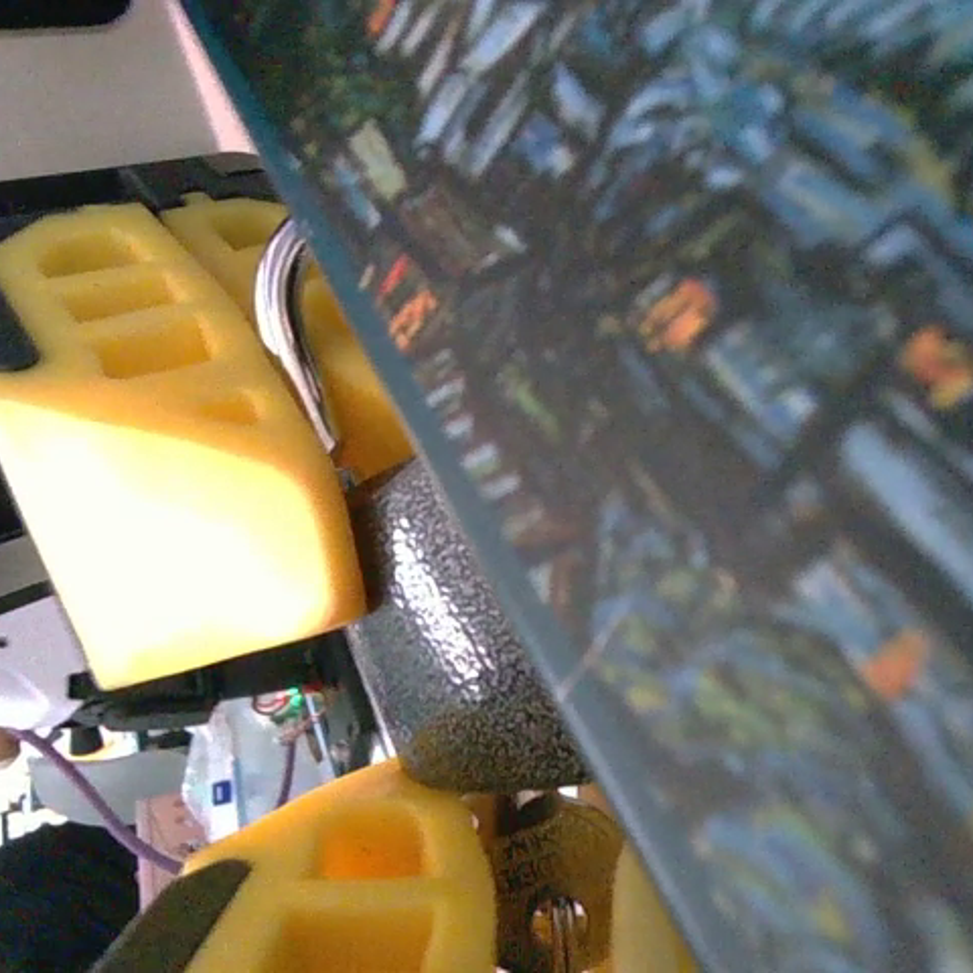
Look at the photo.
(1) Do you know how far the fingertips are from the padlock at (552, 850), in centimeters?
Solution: 1.3
